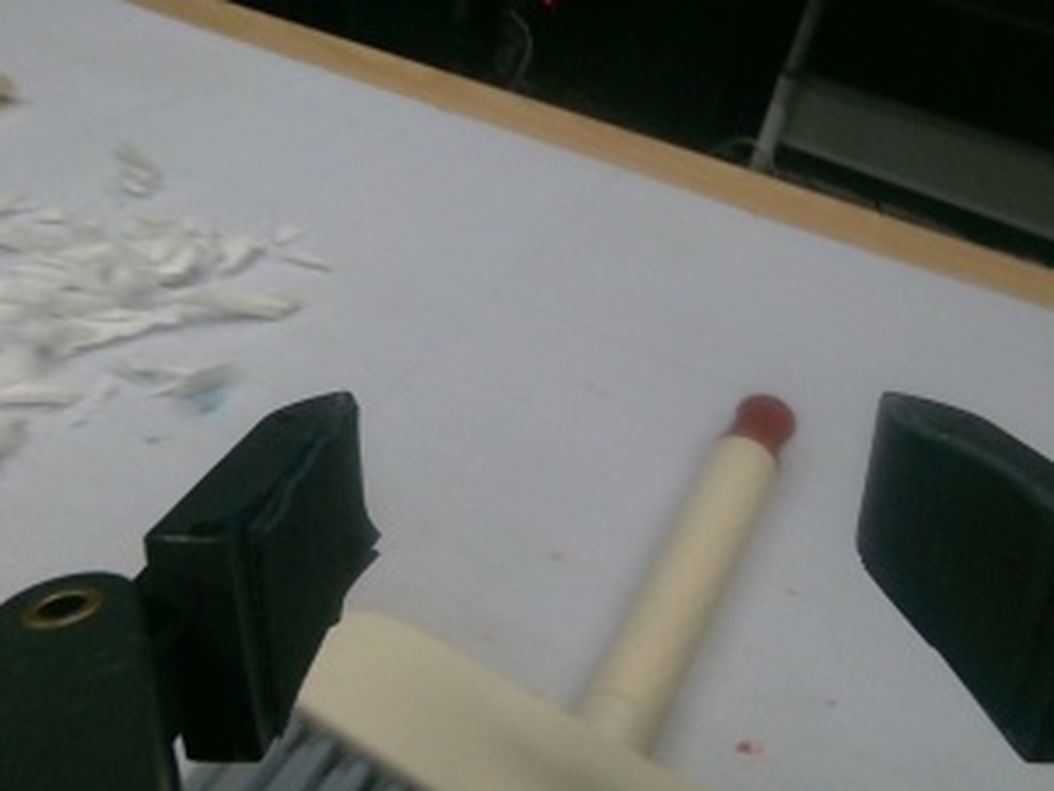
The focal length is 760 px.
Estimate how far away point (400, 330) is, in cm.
30.5
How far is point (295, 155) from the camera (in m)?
0.399
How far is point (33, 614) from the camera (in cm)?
6.3
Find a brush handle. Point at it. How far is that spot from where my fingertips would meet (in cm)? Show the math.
Where the fingertips would meet: pixel (612, 464), depth ≈ 11.2 cm
Brush handle: pixel (628, 694), depth ≈ 19.7 cm
Forward = object depth - fingertip depth = 19.7 - 11.2 = 8.5 cm
Right of the fingertips ≈ 1.1 cm
Down from the fingertips ≈ 6.5 cm
Distance = √(forward² + right² + down²) = √(8.5² + 1.1² + 6.5²) = 10.8 cm
